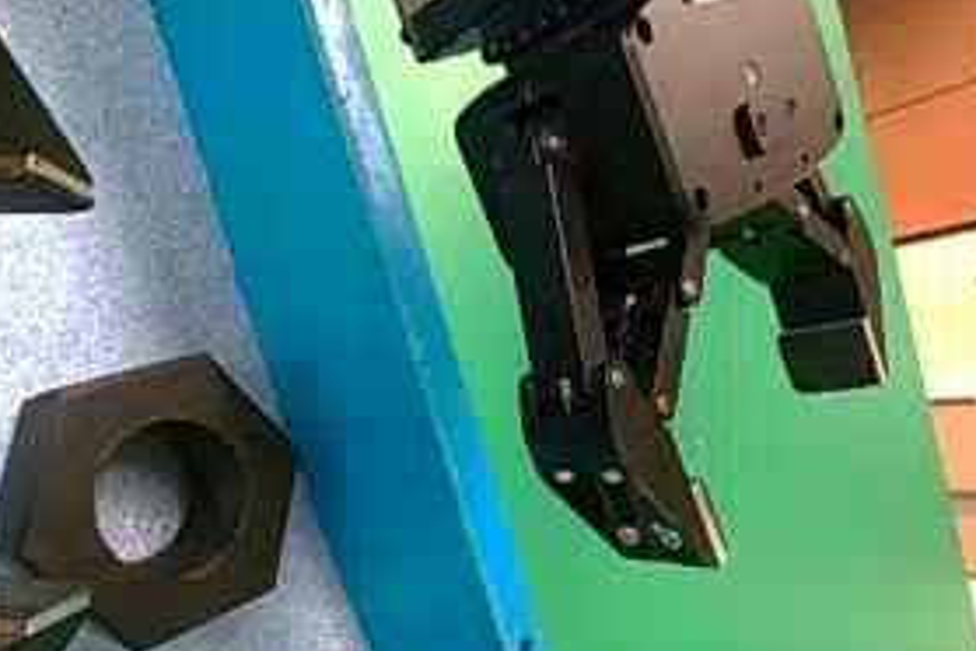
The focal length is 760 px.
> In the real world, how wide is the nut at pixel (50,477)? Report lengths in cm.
I'd put it at 10.2 cm.
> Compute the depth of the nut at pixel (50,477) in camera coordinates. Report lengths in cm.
Roughly 23.4 cm from the viewpoint.
